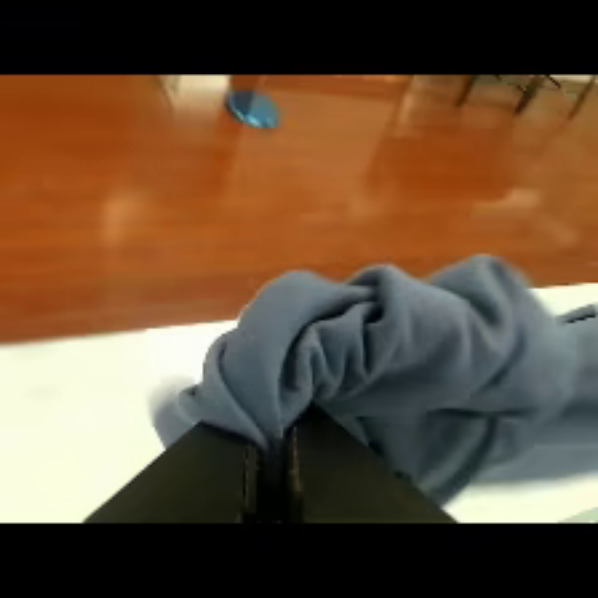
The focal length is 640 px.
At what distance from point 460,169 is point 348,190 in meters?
0.329

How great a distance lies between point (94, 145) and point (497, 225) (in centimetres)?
74.7

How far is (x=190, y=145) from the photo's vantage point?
3.489 ft

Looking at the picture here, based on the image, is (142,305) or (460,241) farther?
(460,241)

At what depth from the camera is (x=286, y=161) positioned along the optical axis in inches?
44.44

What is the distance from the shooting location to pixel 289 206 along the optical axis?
1044mm

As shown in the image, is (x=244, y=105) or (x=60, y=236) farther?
(x=244, y=105)

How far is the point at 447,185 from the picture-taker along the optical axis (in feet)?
4.152

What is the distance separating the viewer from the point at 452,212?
1.203m

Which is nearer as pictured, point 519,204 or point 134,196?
point 134,196

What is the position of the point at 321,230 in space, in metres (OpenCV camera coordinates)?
(0.069, -0.126, 1.030)

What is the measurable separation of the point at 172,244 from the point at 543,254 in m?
0.721

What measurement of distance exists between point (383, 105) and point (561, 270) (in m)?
0.520

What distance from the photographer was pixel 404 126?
136.8 cm

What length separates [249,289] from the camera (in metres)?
0.885

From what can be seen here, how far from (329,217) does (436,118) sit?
548 mm

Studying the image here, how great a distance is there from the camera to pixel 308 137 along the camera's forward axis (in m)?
1.206

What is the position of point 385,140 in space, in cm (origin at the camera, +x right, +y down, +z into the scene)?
(21.7, -34.4, 130.2)

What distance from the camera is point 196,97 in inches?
45.83

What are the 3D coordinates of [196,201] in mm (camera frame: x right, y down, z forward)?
(-125, -164, 974)

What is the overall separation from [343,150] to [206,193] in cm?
34.3
